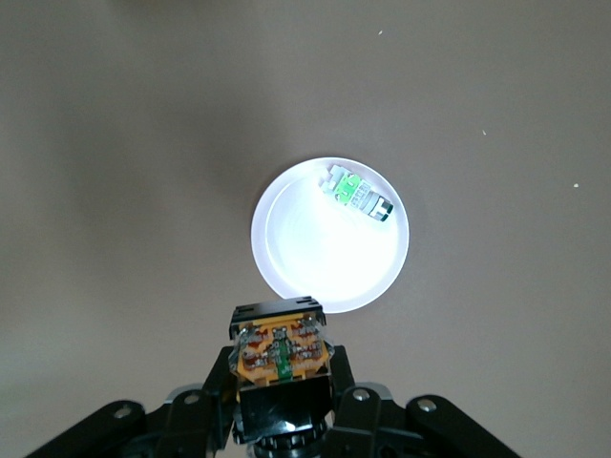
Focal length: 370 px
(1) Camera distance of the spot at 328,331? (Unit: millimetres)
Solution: about 466mm
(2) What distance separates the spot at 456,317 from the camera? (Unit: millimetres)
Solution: about 461mm
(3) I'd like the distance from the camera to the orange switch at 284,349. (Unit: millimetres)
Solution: about 137mm
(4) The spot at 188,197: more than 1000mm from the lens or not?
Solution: nope
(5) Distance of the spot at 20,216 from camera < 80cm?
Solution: yep
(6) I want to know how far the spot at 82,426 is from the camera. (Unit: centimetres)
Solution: about 10.1cm
